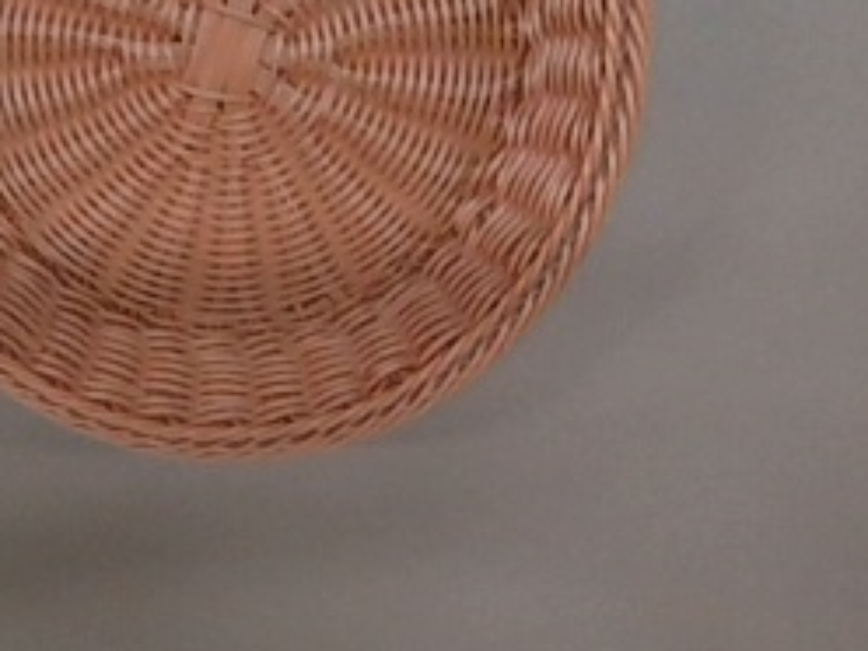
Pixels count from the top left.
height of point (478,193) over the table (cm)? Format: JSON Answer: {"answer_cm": 2.0}
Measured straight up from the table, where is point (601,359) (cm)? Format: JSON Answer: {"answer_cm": 0.0}
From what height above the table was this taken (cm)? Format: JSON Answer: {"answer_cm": 55.2}
